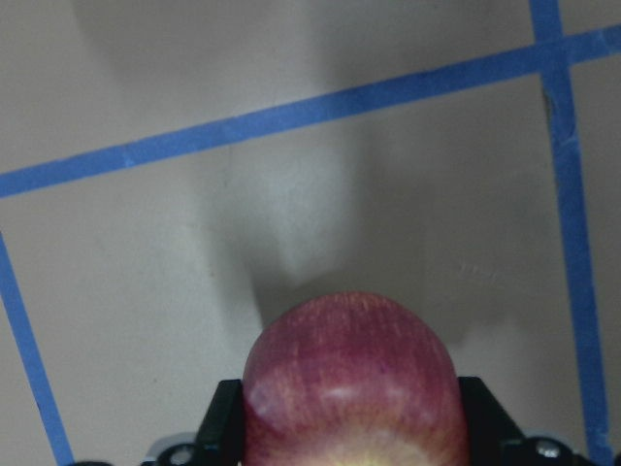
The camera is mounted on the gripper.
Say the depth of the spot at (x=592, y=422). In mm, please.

189 millimetres.

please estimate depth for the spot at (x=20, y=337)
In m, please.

0.201 metres.

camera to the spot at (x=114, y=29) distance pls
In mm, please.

175 millimetres.

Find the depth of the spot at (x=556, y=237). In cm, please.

17.6 centimetres.

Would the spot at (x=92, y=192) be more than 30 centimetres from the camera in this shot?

No.

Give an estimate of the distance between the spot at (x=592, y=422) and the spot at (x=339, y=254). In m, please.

0.128 metres.

